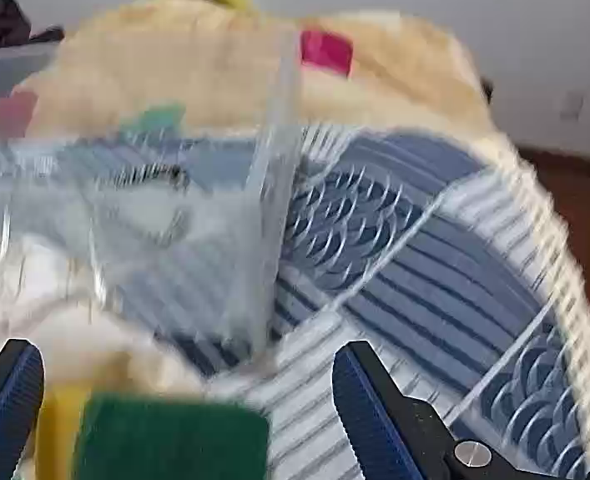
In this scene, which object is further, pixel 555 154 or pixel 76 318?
pixel 555 154

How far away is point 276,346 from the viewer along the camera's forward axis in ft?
0.670

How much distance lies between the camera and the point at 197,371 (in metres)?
0.193

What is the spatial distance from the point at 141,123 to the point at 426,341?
9.19 inches

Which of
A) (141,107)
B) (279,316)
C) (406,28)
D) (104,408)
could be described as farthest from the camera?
(406,28)

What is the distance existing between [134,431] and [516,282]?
172 millimetres

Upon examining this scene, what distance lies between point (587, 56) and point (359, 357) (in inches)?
71.51

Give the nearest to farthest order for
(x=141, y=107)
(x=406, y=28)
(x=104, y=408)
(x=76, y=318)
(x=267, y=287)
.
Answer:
(x=104, y=408) → (x=76, y=318) → (x=267, y=287) → (x=141, y=107) → (x=406, y=28)

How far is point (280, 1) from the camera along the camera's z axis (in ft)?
4.751

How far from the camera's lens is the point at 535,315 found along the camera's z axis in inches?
7.92

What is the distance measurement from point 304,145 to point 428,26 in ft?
2.048

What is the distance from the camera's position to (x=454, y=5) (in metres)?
1.426

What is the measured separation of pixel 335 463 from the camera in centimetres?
16.4

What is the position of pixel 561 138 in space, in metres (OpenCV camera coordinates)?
(0.989, -0.347, 1.683)

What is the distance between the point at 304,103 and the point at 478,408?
0.500 meters

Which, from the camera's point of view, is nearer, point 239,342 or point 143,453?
point 143,453

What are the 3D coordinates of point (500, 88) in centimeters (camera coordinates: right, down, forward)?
(70.8, -49.0, 158.7)

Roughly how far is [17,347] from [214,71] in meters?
0.238

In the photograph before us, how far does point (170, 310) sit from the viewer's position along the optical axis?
0.195 m

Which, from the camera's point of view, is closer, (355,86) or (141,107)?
(141,107)

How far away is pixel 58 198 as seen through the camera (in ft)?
0.520

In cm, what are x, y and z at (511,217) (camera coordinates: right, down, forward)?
(11.3, -1.1, 25.1)

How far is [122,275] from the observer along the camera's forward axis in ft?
0.603
